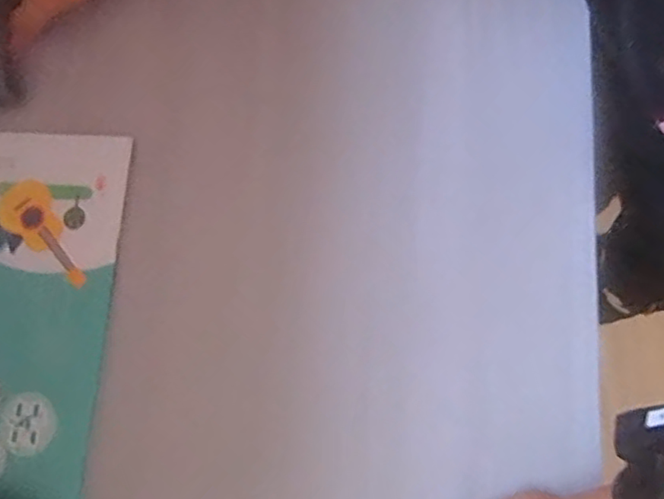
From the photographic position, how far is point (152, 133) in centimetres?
45.6

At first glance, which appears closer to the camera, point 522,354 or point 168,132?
point 522,354

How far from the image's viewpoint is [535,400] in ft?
1.283

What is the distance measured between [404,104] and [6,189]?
0.995ft

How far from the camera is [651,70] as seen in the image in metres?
0.366

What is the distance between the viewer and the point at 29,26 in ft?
1.520

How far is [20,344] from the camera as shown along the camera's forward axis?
438 mm

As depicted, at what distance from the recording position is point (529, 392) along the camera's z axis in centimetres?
39.4

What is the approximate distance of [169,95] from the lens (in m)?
0.462

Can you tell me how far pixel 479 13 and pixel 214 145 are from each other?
0.228 meters

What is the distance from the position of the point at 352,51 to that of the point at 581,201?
210mm

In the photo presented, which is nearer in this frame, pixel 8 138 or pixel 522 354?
pixel 522 354

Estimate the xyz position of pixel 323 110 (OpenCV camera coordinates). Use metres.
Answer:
(-0.005, -0.109, 0.466)

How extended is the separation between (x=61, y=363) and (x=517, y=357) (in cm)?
31.4

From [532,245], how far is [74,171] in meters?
0.338

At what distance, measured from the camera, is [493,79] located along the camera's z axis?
1.456 feet

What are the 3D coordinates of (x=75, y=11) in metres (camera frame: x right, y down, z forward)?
(-0.196, -0.183, 0.469)

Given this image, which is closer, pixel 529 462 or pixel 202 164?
pixel 529 462

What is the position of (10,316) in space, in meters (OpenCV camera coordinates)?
(-0.226, 0.047, 0.443)

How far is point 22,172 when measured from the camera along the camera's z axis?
45.8cm

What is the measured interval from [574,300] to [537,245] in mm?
46
